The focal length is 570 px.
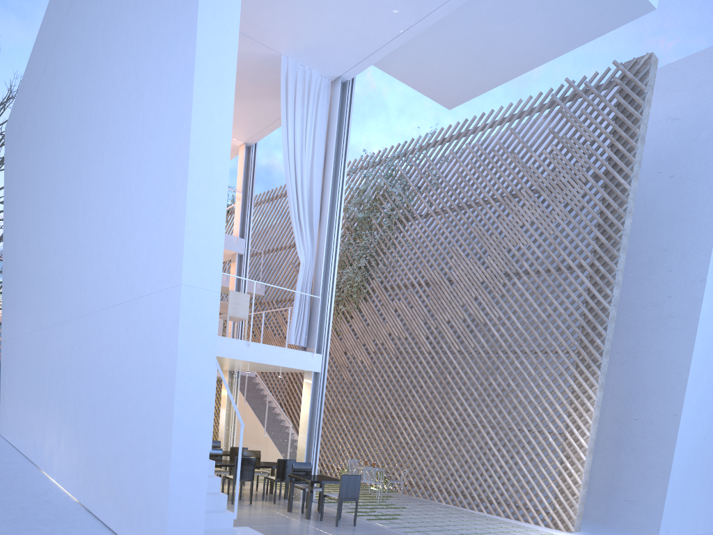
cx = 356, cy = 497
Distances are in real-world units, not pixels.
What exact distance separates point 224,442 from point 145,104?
419cm

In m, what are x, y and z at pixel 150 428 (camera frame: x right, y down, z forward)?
(-1.08, -0.36, 2.99)

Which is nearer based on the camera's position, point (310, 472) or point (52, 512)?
point (52, 512)

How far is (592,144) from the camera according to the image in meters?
5.23

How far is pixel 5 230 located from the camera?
8.09 metres

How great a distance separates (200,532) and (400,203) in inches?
219

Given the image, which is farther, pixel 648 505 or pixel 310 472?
pixel 648 505

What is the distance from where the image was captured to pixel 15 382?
728 cm

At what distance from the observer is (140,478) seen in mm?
3119

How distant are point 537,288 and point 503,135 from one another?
1705 mm

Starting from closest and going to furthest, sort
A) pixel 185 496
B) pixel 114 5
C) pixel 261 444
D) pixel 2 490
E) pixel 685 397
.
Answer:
pixel 185 496
pixel 114 5
pixel 2 490
pixel 685 397
pixel 261 444

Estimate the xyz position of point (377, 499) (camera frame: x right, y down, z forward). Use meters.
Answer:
(0.23, 0.01, 6.18)

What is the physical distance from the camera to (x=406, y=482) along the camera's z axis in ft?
22.5

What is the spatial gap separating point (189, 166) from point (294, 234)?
8.71 feet

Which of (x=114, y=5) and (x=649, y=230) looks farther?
(x=649, y=230)

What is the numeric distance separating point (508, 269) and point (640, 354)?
5.27 feet

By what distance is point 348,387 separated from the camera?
7668mm

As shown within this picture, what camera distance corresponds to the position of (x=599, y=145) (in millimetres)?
5179

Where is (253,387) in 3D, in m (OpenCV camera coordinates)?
(-1.58, -1.69, 8.80)

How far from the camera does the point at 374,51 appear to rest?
4.55 m

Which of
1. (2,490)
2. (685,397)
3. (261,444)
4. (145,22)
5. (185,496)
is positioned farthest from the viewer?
(261,444)

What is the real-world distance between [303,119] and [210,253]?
10.1 ft

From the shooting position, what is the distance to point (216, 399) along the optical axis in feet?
33.0
